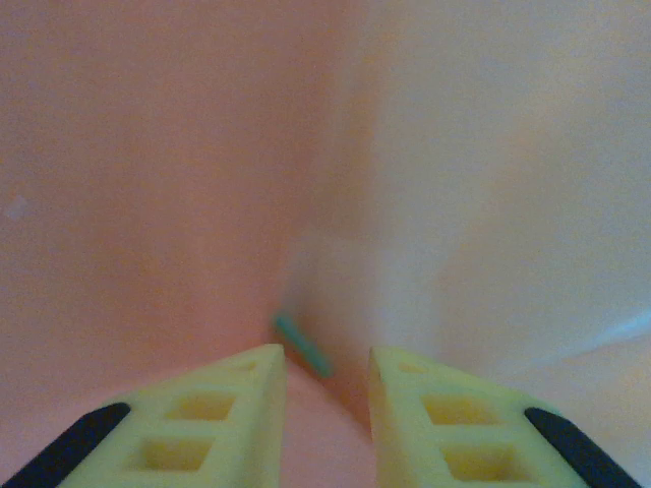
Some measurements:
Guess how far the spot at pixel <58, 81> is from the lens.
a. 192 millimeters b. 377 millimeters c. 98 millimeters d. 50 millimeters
c
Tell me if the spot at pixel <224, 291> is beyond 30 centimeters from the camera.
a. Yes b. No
b
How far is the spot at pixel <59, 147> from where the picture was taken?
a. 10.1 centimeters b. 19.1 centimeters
a
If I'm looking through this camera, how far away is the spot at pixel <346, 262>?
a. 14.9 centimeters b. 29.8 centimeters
a
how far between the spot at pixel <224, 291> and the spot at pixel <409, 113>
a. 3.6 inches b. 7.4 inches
a
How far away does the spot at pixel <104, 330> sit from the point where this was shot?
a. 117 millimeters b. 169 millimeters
a
